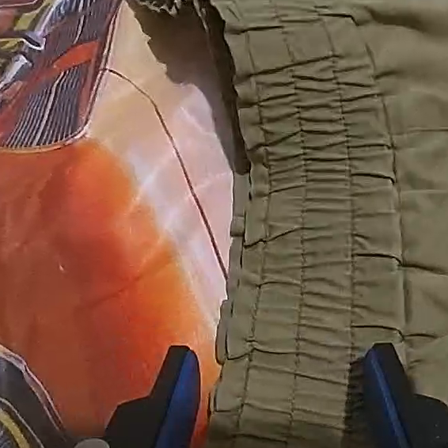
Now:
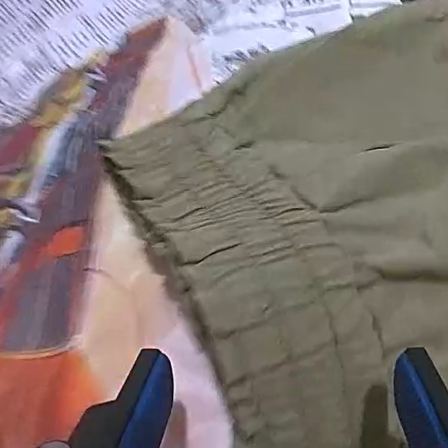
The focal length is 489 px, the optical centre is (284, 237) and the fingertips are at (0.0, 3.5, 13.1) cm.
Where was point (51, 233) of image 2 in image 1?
[60, 53]
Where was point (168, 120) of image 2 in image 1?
out of view
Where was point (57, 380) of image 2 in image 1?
[63, 167]
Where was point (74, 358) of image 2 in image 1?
[82, 148]
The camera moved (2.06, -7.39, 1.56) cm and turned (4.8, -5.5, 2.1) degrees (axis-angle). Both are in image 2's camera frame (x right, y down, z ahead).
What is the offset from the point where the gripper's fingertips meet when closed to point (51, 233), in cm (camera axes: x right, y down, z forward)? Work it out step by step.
In image 1: (60, 53)
Lens distortion: too large to triangulate
Estimated depth ≈ 23.6 cm
Right of the camera ≈ -12.2 cm
Down from the camera ≈ -0.2 cm
Offset = (right, down, depth) - fingertips = (-12.2, -0.2, 23.6) - (0.0, 3.5, 13.1) = (-12.2, -3.7, 10.5) cm
Between the fingers? no
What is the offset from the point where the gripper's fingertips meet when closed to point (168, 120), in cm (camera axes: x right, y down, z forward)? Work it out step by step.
In image 1: out of view, so can't triangulate
Estimated depth ≈ 20.1 cm
Right of the camera ≈ -5.0 cm
Down from the camera ≈ -5.0 cm
Offset = (right, down, depth) - fingertips = (-5.0, -5.0, 20.1) - (0.0, 3.5, 13.1) = (-5.0, -8.5, 7.0) cm
Between the fingers? no
